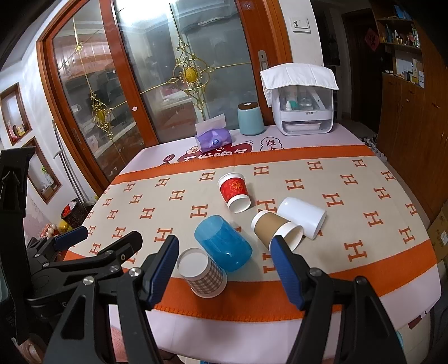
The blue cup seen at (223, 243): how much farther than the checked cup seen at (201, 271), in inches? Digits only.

2.5

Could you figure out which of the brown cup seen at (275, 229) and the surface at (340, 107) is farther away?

surface at (340, 107)

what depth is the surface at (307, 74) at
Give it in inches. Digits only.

18.3

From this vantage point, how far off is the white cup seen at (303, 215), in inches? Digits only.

11.5

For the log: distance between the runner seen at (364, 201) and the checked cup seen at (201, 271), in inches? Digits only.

16.1

